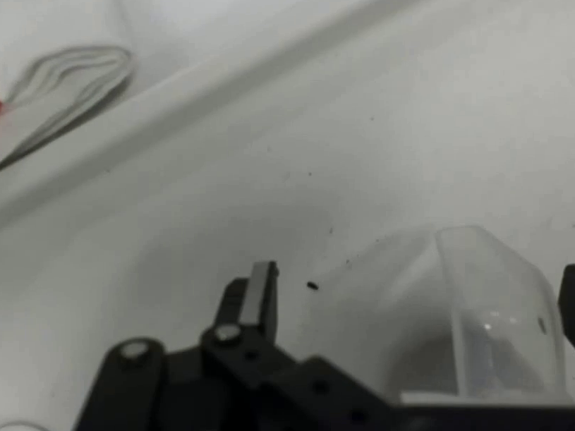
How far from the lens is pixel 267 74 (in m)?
0.211

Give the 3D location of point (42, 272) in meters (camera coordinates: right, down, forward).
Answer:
(-0.109, 0.026, 0.239)

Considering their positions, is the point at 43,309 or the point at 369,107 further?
the point at 43,309

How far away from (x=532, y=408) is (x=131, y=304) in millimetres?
181

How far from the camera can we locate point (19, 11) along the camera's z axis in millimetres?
192

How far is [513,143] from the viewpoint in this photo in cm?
20.3

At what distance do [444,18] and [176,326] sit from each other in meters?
0.171

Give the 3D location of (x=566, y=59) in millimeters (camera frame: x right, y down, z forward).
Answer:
(109, -61, 197)

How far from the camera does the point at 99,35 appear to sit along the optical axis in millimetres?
191

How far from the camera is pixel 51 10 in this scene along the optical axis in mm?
191

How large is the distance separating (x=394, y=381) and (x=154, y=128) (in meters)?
0.146

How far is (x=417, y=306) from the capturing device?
0.703 ft

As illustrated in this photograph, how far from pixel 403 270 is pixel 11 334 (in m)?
0.180

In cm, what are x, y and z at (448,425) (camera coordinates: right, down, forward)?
(2.8, 3.6, 8.7)

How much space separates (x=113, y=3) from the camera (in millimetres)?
200

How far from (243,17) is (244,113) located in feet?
0.129

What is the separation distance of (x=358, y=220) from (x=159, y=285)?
92 millimetres

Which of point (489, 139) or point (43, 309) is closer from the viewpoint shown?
point (489, 139)

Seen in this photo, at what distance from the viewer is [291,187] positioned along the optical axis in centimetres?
21.9

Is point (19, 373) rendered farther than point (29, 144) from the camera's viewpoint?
Yes

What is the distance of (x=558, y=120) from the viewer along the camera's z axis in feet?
0.654
